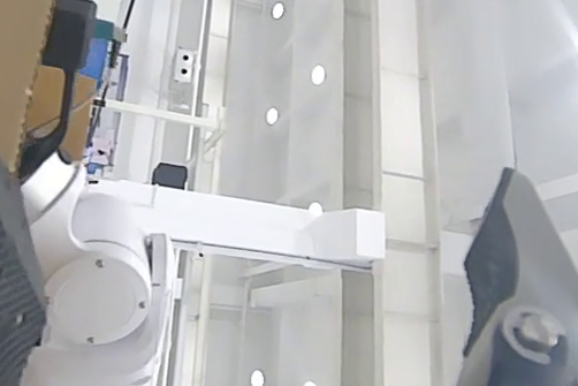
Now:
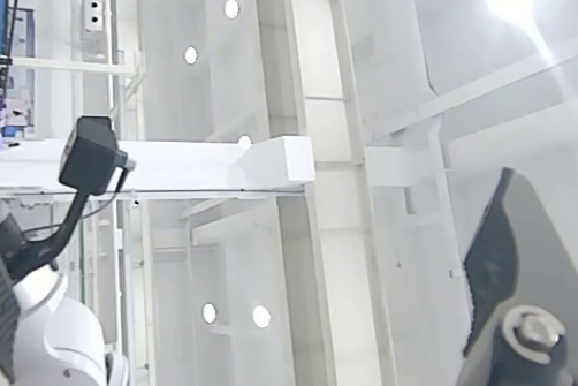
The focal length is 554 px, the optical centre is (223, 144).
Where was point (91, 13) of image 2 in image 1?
[181, 65]
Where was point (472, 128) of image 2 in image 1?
[561, 226]
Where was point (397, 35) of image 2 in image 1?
[488, 119]
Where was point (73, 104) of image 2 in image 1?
[152, 150]
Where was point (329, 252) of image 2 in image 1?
[393, 336]
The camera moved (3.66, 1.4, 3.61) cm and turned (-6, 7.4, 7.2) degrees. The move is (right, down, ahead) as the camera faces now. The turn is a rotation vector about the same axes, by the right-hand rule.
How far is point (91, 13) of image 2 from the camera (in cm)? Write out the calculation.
In image 1: (181, 65)
Lens distortion: small
Without the rotation = (181, 65) rotated by (6, -7.4, -7.2) degrees = (93, 13)
Parallax in x = 93 - 91 = 2 px, too small to triangulate
Depth by eye ≈ 677.8 cm
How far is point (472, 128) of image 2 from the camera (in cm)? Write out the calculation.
In image 1: (561, 226)
Lens distortion: small
Without the rotation = (561, 226) rotated by (6, -7.4, -7.2) degrees = (471, 129)
Parallax in x = 471 - 472 = -1 px, too small to triangulate
Depth by eye ≈ 455.9 cm
